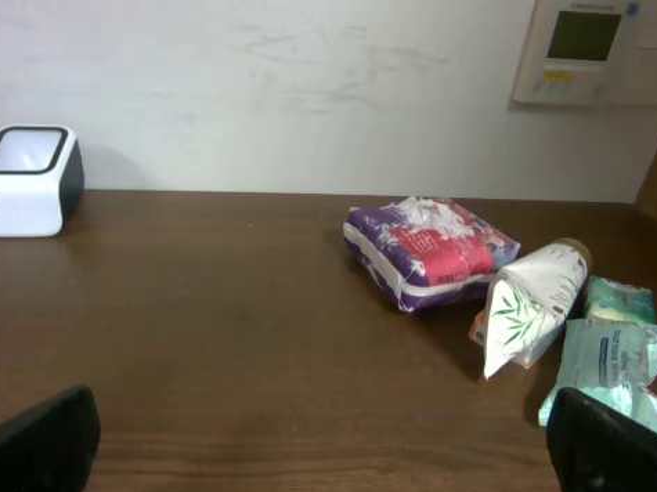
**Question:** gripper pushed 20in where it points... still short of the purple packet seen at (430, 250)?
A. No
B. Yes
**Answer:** A

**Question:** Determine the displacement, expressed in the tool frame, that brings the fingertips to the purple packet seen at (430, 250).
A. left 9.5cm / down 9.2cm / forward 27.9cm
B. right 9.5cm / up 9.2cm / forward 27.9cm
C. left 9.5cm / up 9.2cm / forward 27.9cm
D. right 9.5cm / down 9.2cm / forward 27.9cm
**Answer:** D

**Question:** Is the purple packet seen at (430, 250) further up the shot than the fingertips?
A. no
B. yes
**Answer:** B

